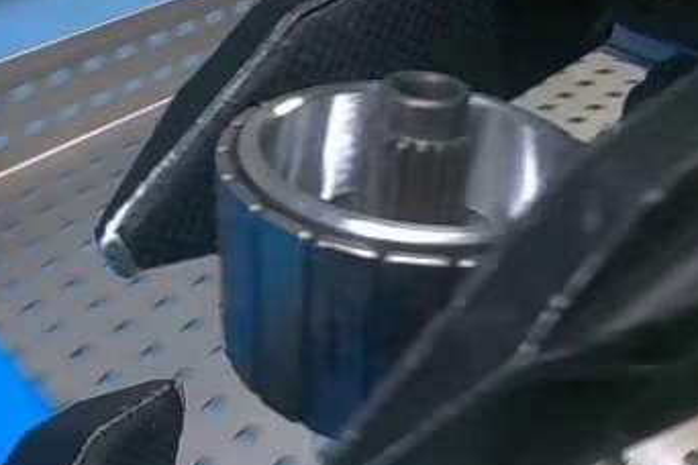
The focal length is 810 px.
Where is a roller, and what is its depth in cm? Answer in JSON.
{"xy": [386, 249], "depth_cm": 7.2}
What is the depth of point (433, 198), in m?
0.089
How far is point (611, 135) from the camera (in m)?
0.064
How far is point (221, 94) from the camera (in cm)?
9.0
